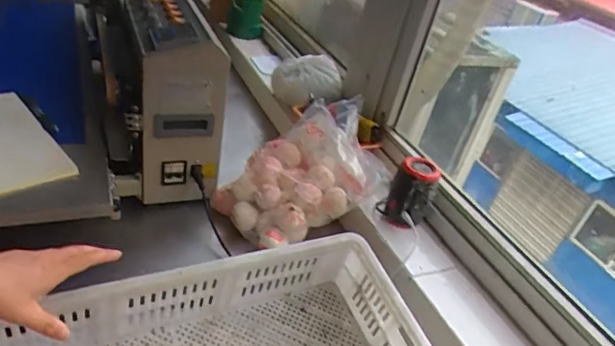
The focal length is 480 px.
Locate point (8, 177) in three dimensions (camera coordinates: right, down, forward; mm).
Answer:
(-398, 6, 633)

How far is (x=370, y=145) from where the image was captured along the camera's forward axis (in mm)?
759

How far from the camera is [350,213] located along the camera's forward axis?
2.816 ft

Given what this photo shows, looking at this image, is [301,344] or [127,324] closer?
[127,324]

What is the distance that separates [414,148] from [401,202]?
0.119 meters

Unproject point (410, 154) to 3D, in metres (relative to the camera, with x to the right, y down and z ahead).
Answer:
(0.165, -0.029, 0.767)

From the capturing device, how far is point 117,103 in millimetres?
670

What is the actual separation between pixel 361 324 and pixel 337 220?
0.640 feet

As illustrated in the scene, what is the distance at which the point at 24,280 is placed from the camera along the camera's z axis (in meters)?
0.456

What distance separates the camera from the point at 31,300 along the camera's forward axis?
0.465 metres

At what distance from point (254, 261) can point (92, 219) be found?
21.7 cm

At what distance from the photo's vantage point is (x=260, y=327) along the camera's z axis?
2.298 ft

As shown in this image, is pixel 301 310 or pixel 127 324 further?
pixel 301 310

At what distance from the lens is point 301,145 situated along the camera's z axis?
30.40 inches

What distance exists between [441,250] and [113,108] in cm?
57.5

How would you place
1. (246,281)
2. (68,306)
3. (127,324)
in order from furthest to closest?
1. (246,281)
2. (127,324)
3. (68,306)

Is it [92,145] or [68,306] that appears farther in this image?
[92,145]

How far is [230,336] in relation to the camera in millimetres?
675

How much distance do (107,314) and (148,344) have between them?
75mm

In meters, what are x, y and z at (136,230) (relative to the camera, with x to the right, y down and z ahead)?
(-0.278, 0.093, 0.774)

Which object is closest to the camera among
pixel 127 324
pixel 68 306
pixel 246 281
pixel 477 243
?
pixel 68 306

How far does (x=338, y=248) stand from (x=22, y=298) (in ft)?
1.395

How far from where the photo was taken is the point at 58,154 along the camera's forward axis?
661 mm
